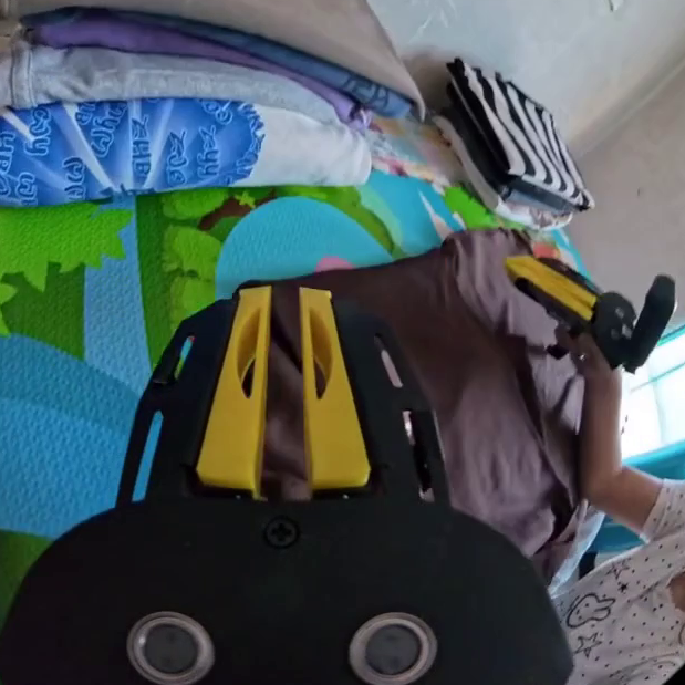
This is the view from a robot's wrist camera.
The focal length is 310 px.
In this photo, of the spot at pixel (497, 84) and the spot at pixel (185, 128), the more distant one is the spot at pixel (497, 84).
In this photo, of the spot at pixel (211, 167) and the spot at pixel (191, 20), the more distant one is the spot at pixel (211, 167).
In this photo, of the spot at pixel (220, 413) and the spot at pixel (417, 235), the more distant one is the spot at pixel (417, 235).
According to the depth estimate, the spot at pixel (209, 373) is 8.1 centimetres from the camera.
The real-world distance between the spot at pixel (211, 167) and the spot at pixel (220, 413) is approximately 27.0 centimetres.
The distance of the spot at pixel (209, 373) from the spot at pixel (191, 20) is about 28.3 centimetres.
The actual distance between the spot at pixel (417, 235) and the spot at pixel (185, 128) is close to 37.8 centimetres.
